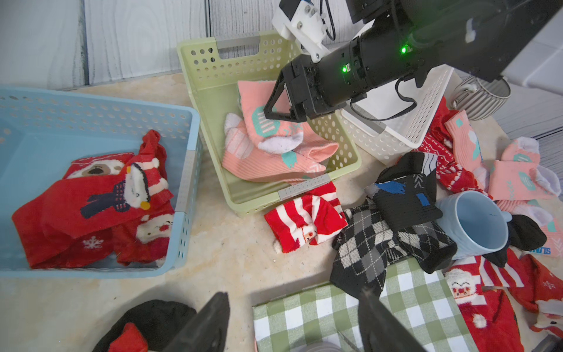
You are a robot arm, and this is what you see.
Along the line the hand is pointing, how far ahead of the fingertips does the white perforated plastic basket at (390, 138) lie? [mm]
281
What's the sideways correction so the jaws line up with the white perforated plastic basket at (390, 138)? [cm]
right 17.9
